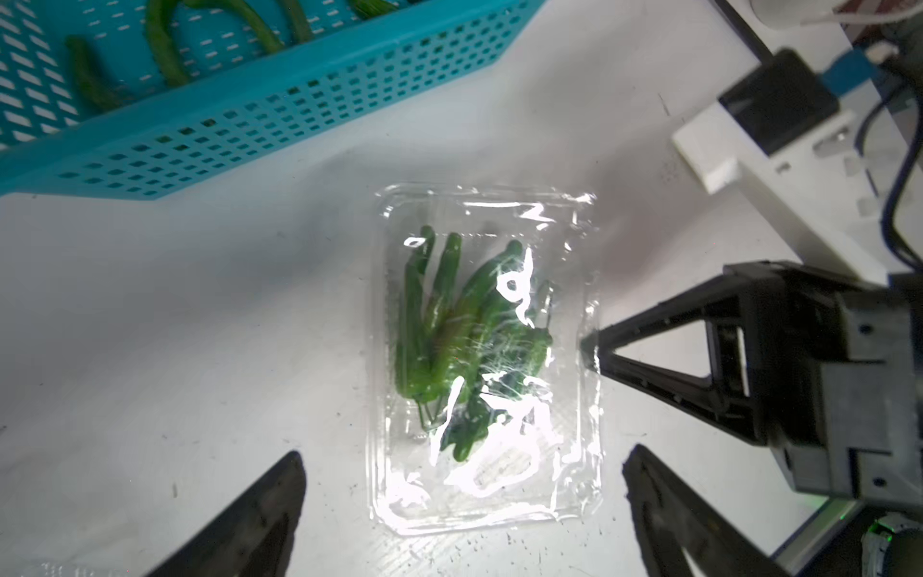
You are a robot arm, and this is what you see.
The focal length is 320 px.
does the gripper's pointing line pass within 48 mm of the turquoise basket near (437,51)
No.
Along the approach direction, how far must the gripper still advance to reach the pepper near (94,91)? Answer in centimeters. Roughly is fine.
Approx. 17 cm.
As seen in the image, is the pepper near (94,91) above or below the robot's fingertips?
Above.
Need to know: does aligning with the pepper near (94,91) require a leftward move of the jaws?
Yes.
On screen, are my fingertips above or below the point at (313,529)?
Above.
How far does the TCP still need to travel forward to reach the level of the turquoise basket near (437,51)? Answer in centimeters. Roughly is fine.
Approx. 17 cm.
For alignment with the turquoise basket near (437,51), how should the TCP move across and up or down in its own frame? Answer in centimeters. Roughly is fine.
1 cm left / 12 cm up.
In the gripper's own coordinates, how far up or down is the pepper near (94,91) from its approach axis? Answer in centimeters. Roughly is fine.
10 cm up.
